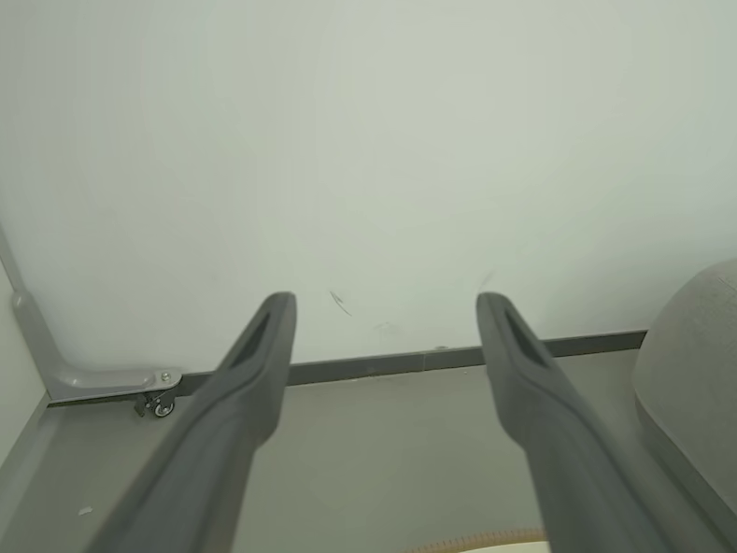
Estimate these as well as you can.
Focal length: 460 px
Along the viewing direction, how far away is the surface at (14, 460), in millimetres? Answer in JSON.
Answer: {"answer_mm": 701}
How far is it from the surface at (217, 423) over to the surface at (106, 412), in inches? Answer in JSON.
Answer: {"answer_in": 37.0}
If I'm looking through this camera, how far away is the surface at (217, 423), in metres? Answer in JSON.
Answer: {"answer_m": 0.076}
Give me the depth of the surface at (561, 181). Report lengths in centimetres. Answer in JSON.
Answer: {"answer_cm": 77.9}
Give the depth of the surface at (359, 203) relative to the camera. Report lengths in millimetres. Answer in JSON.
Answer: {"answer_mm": 764}
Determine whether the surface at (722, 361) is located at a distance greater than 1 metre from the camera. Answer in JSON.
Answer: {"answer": false}
